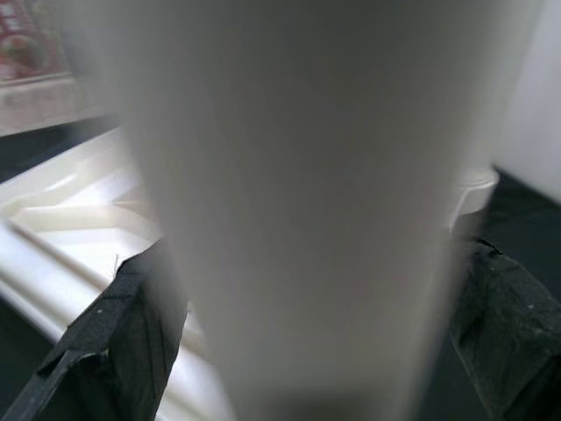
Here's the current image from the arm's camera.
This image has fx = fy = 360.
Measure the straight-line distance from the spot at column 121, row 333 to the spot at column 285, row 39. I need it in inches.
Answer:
2.4 inches.
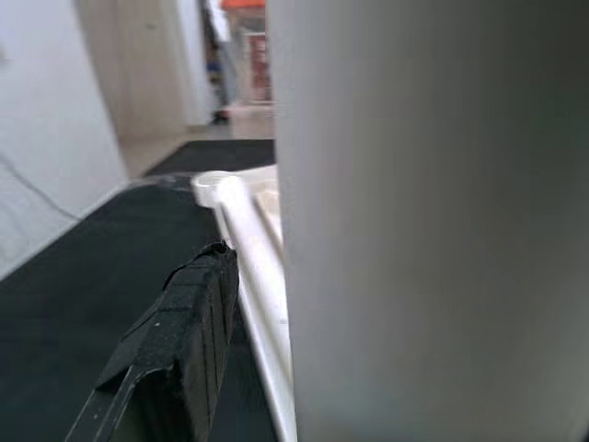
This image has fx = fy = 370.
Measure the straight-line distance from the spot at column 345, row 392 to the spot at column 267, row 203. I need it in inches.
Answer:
15.7 inches.
